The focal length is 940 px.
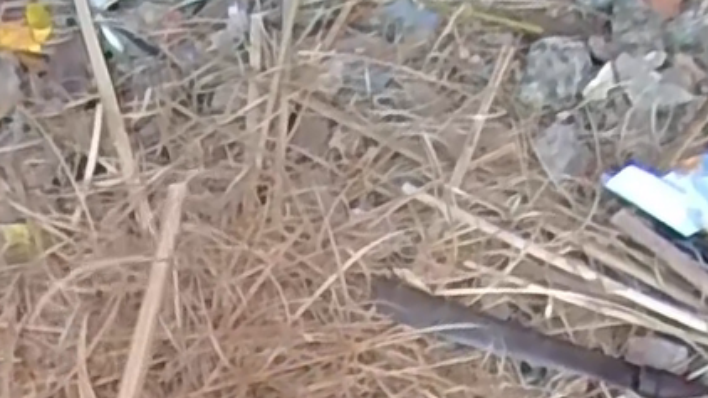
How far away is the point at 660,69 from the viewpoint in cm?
122.4

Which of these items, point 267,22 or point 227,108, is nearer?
point 227,108

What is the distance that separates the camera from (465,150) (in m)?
1.087

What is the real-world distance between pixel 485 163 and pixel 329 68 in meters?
0.246

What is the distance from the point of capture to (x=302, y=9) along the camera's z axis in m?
1.283

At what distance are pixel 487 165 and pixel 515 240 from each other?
0.489ft

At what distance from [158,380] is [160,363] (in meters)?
0.016

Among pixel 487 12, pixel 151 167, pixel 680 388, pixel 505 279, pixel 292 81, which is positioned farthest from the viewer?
pixel 487 12

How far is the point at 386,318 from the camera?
94.0 cm

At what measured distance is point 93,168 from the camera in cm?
107.3

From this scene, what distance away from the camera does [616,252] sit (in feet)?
3.360

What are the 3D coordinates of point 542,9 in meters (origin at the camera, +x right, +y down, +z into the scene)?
(0.273, -0.274, 1.376)

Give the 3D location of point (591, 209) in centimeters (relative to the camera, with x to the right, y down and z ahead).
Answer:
(26.8, 1.2, 106.2)

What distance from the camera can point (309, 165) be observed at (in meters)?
1.085

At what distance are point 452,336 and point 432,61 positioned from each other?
1.497ft

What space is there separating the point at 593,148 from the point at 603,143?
18 millimetres

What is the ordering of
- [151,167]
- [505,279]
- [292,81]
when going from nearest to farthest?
[505,279]
[151,167]
[292,81]

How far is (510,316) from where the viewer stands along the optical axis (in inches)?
38.66

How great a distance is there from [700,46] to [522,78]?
0.826ft

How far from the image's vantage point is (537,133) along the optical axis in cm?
115.7

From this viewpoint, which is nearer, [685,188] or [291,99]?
[685,188]

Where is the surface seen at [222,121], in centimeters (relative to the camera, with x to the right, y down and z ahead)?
(-15.7, -9.2, 112.4)

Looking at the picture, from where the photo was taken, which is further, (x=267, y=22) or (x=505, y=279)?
(x=267, y=22)
